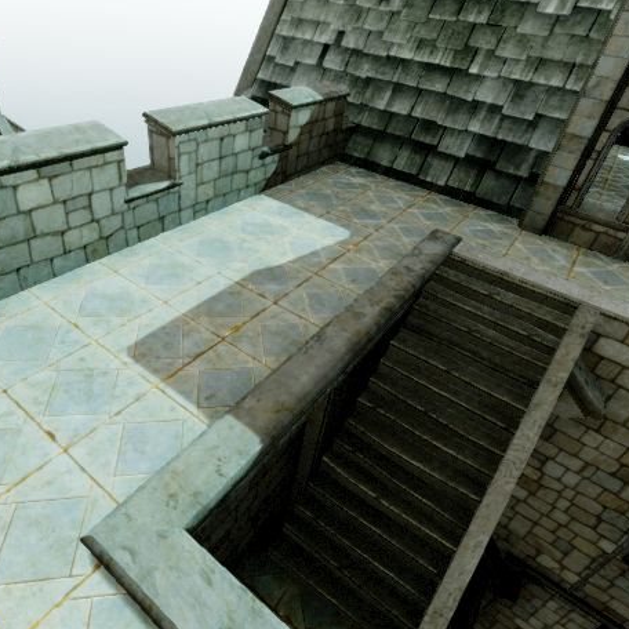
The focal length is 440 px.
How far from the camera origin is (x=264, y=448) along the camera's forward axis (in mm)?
4257

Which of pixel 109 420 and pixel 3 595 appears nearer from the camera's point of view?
pixel 3 595

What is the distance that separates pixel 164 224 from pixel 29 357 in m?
3.29

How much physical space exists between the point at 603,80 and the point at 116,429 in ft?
29.7

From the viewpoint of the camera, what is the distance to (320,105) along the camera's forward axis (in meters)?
9.59

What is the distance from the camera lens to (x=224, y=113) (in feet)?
24.2

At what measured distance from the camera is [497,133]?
10111 mm

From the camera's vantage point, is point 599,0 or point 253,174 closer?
point 253,174

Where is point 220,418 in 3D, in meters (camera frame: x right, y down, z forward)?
(-0.96, 1.03, 4.34)

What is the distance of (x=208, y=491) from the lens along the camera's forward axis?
3730 millimetres

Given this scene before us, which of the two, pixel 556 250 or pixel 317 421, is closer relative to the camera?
pixel 317 421

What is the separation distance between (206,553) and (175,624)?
0.48 meters

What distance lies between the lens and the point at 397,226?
872 centimetres

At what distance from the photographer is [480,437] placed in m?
7.13

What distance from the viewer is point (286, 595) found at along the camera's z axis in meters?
6.72

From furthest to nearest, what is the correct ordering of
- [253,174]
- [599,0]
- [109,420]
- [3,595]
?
[599,0]
[253,174]
[109,420]
[3,595]

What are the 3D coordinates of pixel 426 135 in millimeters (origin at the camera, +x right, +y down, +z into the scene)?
(2607, -4253, 10667)

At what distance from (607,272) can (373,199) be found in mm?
4483

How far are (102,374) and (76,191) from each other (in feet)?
8.51

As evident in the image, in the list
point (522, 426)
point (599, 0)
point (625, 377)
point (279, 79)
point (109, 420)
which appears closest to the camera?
point (109, 420)

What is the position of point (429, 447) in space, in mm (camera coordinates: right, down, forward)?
(1773, 2092, 7277)

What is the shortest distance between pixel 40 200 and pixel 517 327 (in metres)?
7.32

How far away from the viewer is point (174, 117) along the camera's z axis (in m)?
6.69
